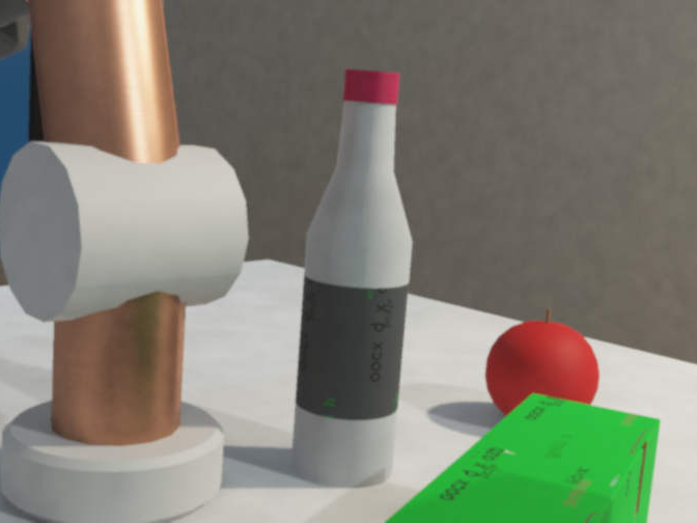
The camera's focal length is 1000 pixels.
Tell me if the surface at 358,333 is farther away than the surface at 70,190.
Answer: Yep
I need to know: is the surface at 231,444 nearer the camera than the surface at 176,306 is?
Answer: Nope
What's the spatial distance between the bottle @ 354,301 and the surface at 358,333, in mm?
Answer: 18
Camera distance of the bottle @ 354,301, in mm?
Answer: 543
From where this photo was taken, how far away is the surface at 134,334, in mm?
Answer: 498
